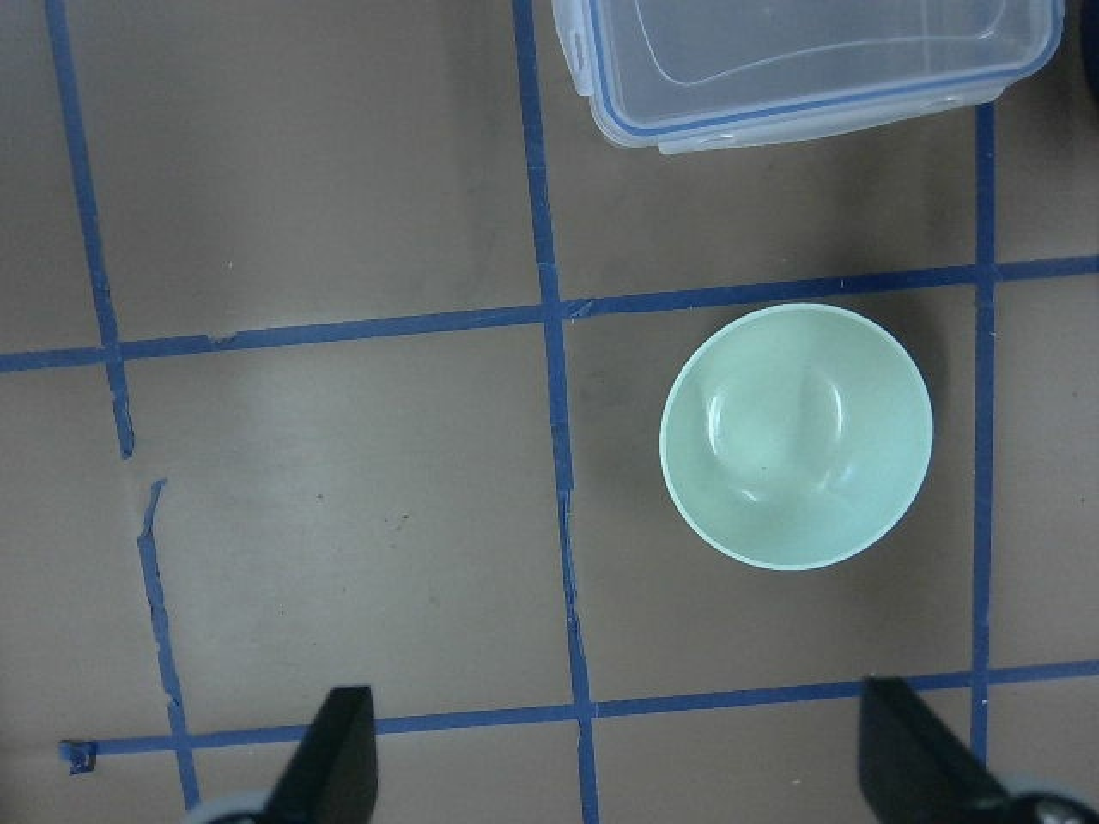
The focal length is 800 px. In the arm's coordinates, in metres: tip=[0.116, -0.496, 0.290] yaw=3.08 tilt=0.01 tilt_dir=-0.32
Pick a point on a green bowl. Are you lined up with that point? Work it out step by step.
Green bowl: at (795, 428)
Going straight down, the gripper lands at: (578, 456)
Error right in the image ≈ 0.122 m
Error up in the image ≈ 0.014 m
Image right, in the arm's axes = (cos(yaw), sin(yaw)) = (cos(3.08), sin(3.08)) = (-0.998, 0.062)
Image up, in the arm's axes = (-sin(yaw), cos(yaw)) = (-0.062, -0.998)
Move = error right × image right + error up × image up = 0.122 × (-0.998, 0.062) + 0.014 × (-0.062, -0.998) = (-0.123, -0.006) m
Target = tip + move = (0.116, -0.496) + (-0.123, -0.006) = (-0.007, -0.502) m
Distance to move = √((-0.123)² + (-0.006)²) = 0.123 m
Lined up (within 0.02 m)? 0.123 ≥ 0.02, so no
